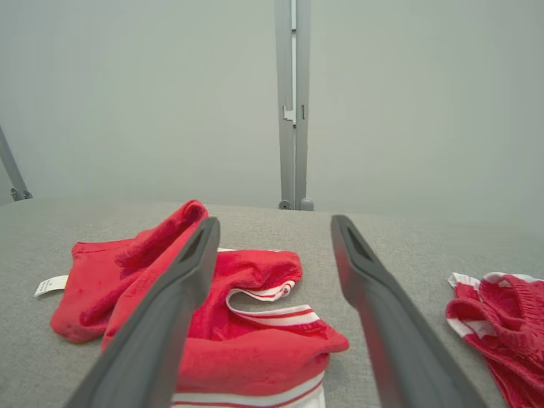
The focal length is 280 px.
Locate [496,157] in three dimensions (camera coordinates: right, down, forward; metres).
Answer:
(0.534, -0.110, 0.664)

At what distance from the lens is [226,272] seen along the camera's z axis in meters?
0.284

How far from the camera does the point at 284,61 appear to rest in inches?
26.22

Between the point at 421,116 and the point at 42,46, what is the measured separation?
3.434 ft

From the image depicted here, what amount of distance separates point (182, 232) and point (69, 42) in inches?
31.93

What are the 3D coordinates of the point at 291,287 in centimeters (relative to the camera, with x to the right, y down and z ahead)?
(2.0, 8.7, 29.1)

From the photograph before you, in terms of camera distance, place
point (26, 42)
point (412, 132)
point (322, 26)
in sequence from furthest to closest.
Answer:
point (26, 42) > point (412, 132) > point (322, 26)

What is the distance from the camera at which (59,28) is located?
28.50 inches

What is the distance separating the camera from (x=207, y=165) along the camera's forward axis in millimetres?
824

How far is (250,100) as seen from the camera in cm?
71.8

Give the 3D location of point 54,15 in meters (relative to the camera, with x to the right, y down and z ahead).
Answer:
(-0.590, -0.514, 0.710)

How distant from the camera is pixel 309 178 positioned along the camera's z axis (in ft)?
2.611

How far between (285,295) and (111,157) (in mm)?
828

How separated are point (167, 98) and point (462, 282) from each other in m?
0.768

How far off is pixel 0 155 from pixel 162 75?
724mm

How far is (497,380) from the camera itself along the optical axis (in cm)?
21.4

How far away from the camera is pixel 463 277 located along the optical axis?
0.995 feet

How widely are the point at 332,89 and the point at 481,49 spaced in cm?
31.5

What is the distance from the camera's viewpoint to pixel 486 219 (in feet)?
2.399

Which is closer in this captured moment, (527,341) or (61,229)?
(527,341)

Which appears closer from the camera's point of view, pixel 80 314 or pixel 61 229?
pixel 80 314

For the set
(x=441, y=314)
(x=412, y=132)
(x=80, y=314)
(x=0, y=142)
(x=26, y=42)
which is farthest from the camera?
(x=0, y=142)

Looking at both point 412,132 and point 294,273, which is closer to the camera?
point 294,273
